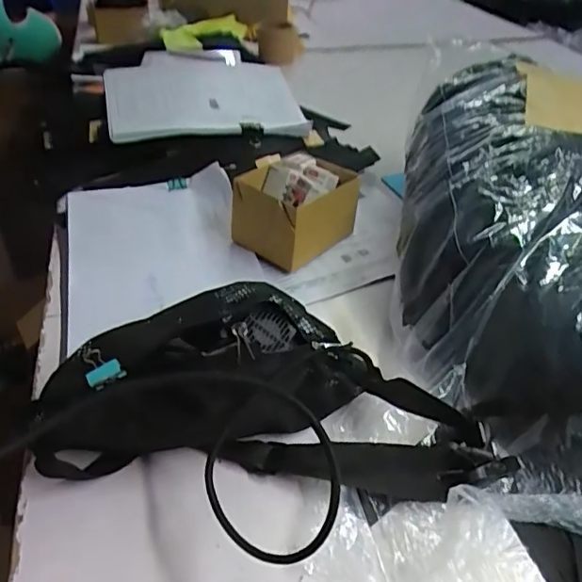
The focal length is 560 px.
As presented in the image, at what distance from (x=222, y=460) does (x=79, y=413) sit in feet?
0.389

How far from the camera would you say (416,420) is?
1.500ft

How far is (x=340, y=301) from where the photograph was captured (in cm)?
62.4

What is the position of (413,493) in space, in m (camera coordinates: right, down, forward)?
(0.094, 0.155, 0.424)

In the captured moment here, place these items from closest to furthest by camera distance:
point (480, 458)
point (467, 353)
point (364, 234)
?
point (480, 458) → point (467, 353) → point (364, 234)

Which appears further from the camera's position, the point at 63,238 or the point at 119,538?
the point at 63,238

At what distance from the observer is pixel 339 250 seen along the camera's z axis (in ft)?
2.289

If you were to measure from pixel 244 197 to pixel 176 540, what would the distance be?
37.2 centimetres

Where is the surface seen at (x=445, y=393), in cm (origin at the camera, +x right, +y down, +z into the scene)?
(13.1, 8.6, 46.9)

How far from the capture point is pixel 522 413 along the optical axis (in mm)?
444

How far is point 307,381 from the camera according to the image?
1.557ft

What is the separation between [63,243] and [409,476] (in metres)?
0.536

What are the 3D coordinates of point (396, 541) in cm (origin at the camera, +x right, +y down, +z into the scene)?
(7.6, 18.1, 40.2)

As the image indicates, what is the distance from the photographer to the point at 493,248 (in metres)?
0.469

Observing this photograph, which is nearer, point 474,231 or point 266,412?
point 266,412

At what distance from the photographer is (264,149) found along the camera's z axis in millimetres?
843

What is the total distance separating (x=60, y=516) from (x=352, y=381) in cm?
25.3

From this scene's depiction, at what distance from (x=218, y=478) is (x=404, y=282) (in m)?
0.243

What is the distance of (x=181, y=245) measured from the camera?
0.781m

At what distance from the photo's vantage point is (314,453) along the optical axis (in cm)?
44.4

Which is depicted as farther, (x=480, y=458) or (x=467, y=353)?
(x=467, y=353)

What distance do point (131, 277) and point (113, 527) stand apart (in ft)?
1.366

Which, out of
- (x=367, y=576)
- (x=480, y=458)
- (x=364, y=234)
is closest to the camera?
(x=367, y=576)
